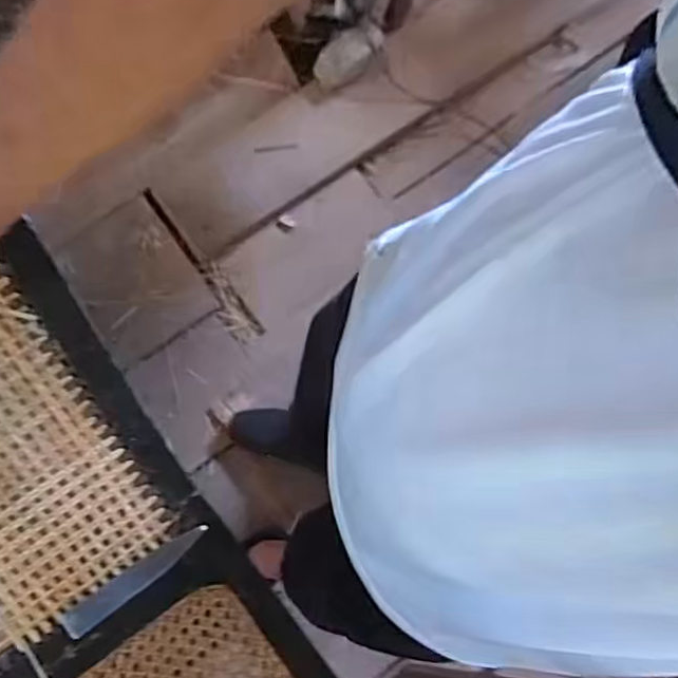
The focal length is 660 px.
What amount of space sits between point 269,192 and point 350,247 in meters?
0.210

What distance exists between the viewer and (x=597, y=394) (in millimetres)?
282

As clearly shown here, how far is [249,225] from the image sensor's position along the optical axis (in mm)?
1514

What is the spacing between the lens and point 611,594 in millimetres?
313

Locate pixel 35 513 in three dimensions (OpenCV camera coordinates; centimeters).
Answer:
(-24.6, 13.8, 48.0)

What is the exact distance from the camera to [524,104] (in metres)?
1.760

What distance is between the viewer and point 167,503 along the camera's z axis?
0.536 meters

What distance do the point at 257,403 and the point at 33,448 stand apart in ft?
2.918

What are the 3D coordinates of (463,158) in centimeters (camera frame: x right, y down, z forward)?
(23.6, -35.9, 171.1)

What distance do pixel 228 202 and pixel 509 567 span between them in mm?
1261

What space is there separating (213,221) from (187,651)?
1121mm

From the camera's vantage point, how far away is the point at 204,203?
4.860 feet

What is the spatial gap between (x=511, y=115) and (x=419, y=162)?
0.225 metres

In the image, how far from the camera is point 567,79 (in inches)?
71.43

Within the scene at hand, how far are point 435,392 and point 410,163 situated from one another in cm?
137.1

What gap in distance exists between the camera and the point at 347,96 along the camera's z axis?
162.2 cm

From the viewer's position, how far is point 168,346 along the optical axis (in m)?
1.374

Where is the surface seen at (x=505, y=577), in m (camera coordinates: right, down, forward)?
(0.086, 0.130, 0.363)
